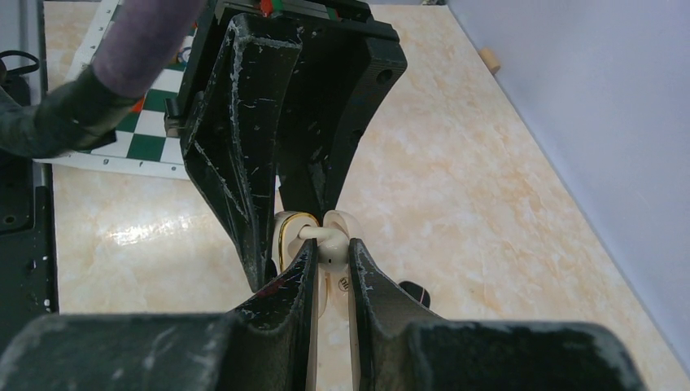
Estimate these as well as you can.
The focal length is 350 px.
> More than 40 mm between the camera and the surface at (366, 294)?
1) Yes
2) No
1)
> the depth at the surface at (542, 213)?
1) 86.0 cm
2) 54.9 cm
2)
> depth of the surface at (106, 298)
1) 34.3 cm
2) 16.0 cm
1)
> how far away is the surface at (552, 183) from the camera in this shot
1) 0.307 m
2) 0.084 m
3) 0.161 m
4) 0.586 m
4)
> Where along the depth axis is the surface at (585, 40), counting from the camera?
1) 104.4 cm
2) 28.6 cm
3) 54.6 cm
3)
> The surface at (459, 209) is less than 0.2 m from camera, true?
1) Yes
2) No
2)
